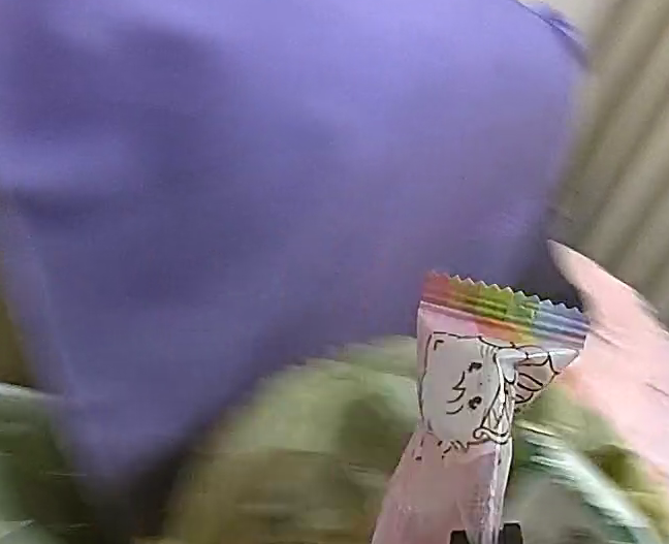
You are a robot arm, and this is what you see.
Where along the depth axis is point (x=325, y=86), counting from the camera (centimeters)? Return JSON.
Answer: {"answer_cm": 31.0}
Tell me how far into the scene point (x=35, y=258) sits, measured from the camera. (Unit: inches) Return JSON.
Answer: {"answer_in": 10.0}
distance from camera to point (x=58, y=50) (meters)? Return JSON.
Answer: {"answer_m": 0.226}
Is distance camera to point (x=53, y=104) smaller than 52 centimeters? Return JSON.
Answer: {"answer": true}
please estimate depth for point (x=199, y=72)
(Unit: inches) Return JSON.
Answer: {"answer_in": 10.4}
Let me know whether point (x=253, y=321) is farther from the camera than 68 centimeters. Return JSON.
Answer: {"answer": false}
